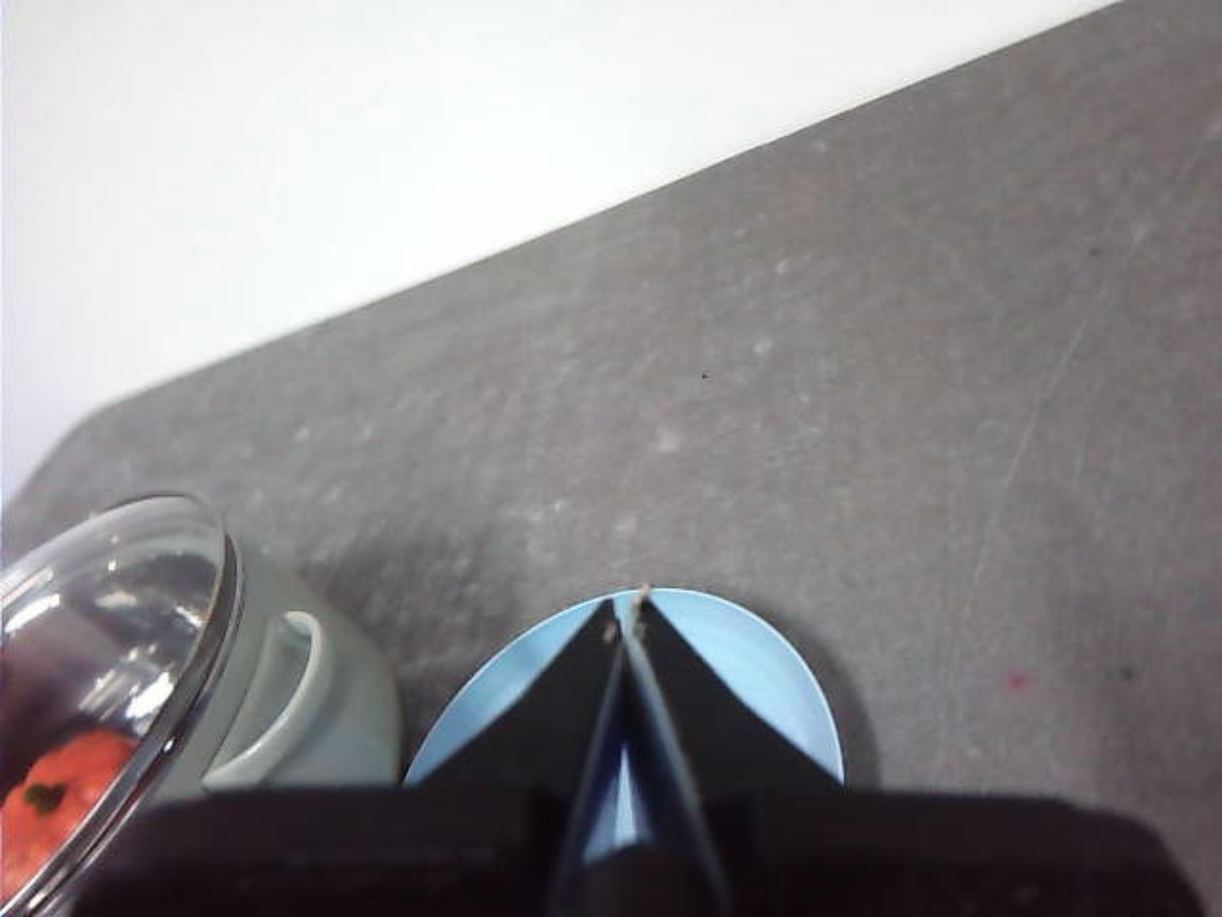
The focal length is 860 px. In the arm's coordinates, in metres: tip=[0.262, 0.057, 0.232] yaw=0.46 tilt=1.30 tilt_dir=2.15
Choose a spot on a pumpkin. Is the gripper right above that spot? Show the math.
Pumpkin: pixel (54, 803)
Spot straight below the gripper: below the picture
Error right in the picture: about -0.309 m
Error up in the picture: about 0.104 m
Picture right, in the arm's axes = (cos(yaw), sin(yaw)) = (cos(0.46), sin(0.46)) = (0.896, 0.444)
Picture up, in the arm's axes = (-sin(yaw), cos(yaw)) = (-0.444, 0.896)
Move = error right * picture right + error up * picture up = -0.309 * (0.896, 0.444) + 0.104 * (-0.444, 0.896) = (-0.323, -0.044) m
Goal = tip + move = (0.262, 0.057) + (-0.323, -0.044) = (-0.061, 0.013) m
Distance to move = sqrt((-0.323)^2 + (-0.044)^2) = 0.326 m
Lined up (within 0.02 m)? 0.326 >= 0.02, so no
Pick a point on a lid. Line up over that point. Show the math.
Lid: pixel (104, 652)
Spot straight below the gripper: below the picture
Error right in the picture: about -0.346 m
Error up in the picture: about 0.200 m
Picture right, in the arm's axes = (cos(yaw), sin(yaw)) = (cos(0.46), sin(0.46)) = (0.896, 0.444)
Picture up, in the arm's axes = (-sin(yaw), cos(yaw)) = (-0.444, 0.896)
Move = error right * picture right + error up * picture up = -0.346 * (0.896, 0.444) + 0.200 * (-0.444, 0.896) = (-0.399, 0.026) m
Goal = tip + move = (0.262, 0.057) + (-0.399, 0.026) = (-0.137, 0.083) m
Distance to move = sqrt((-0.399)^2 + 0.026^2) = 0.400 m
Lined up before the move (within 0.02 m)? 0.400 >= 0.02, so no
